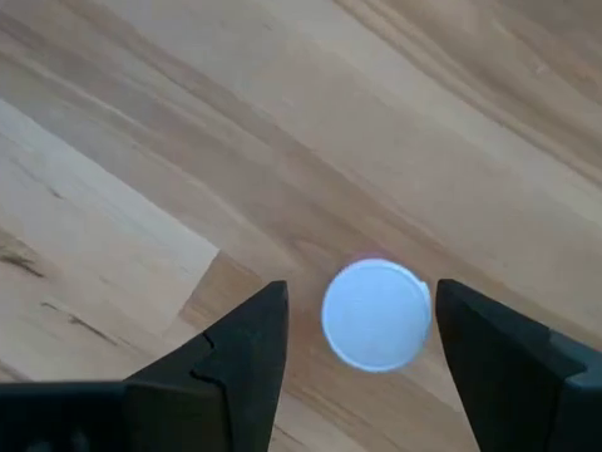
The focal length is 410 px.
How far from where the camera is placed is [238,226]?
0.166m

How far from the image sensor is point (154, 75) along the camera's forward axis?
0.168m

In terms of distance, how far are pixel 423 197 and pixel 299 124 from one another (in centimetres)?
5.7

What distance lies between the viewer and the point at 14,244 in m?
0.176

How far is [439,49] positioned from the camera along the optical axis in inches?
6.13

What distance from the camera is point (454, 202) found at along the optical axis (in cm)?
15.6

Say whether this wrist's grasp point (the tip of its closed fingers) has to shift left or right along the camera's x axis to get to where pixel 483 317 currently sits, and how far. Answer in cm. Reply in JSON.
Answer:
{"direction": "right", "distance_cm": 1.8}

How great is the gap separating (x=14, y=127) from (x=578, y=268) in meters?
0.236

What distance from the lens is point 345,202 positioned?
0.161 m

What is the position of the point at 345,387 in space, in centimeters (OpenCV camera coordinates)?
(1.8, 6.5, 16.2)

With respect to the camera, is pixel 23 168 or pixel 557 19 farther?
pixel 23 168

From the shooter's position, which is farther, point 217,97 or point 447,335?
point 217,97

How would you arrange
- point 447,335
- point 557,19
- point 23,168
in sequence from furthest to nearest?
point 23,168, point 557,19, point 447,335

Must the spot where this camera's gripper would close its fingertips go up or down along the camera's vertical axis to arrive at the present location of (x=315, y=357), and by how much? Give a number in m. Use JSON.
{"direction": "down", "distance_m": 0.034}

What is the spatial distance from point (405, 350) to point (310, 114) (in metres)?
0.101

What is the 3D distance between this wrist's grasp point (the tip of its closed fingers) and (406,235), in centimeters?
5.8

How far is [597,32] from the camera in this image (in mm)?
149

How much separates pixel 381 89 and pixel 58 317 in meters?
0.162

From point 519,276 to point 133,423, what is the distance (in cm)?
15.4

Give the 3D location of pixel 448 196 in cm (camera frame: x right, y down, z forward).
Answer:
(5.8, -1.2, 15.6)

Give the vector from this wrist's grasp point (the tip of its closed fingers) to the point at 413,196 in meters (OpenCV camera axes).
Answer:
(0.026, -0.030, 0.050)

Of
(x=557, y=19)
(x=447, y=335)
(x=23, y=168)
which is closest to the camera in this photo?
(x=447, y=335)

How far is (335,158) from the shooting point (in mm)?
161

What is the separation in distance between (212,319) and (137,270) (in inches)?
1.45

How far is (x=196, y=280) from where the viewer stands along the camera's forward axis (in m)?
0.168

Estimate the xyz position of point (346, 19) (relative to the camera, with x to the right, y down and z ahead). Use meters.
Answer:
(0.018, -0.082, 0.159)
